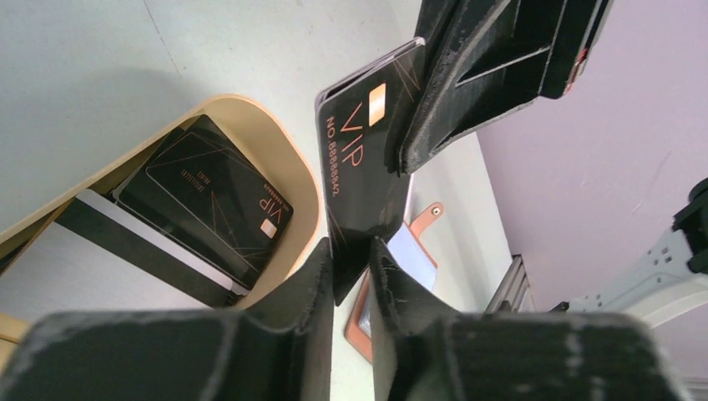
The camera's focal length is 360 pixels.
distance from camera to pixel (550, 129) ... 73 centimetres
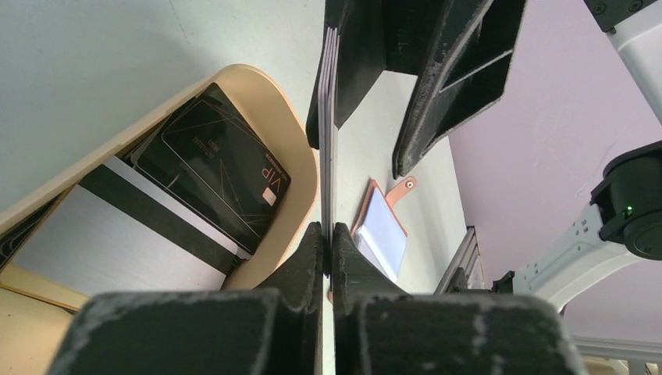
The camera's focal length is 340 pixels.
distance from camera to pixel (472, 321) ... 3 centimetres
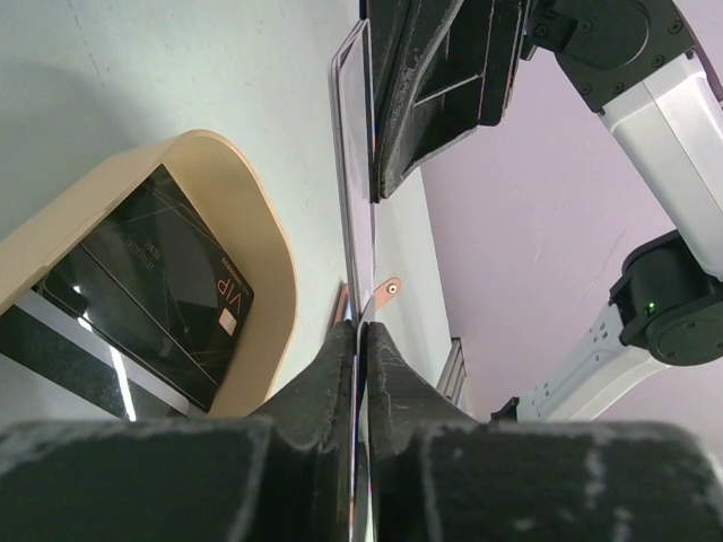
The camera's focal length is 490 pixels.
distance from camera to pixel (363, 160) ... 15 centimetres
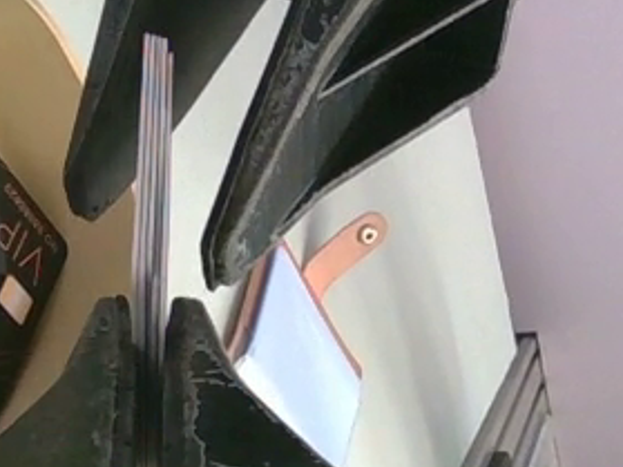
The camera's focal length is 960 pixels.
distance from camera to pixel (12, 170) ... 24 centimetres
